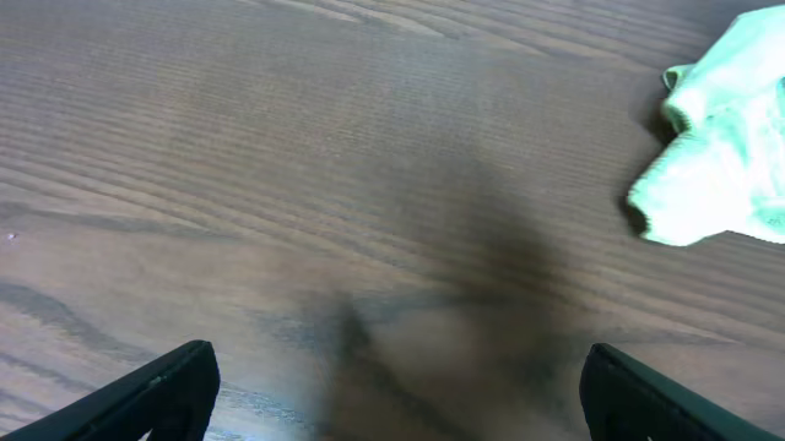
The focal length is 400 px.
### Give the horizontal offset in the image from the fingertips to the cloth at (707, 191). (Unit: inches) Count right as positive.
+6.4

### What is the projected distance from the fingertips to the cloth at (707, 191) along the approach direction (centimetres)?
12.1

